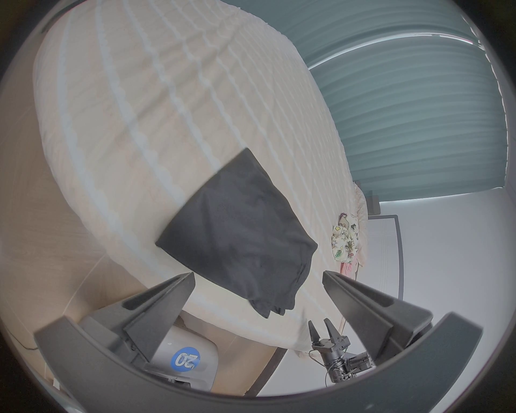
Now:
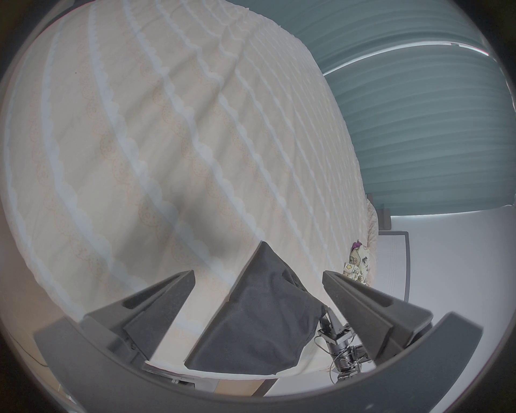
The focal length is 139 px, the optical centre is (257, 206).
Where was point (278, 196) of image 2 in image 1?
[259, 125]
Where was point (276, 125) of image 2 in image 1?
[258, 83]
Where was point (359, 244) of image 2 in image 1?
[346, 214]
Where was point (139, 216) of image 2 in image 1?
[158, 98]
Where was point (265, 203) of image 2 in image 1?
[248, 125]
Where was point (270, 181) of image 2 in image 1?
[253, 113]
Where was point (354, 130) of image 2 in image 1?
[340, 118]
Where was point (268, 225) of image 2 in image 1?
[250, 141]
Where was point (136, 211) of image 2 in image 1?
[157, 95]
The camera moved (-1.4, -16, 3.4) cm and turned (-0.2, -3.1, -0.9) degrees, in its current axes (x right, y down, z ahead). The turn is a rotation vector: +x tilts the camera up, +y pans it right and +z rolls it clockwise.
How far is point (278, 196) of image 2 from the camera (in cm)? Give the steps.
Match in image 1: (259, 125)
Lens distortion: too large to triangulate
Depth ≈ 24.4 cm
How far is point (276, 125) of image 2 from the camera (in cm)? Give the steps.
Match in image 1: (258, 83)
Lens distortion: too large to triangulate
Depth ≈ 25.7 cm
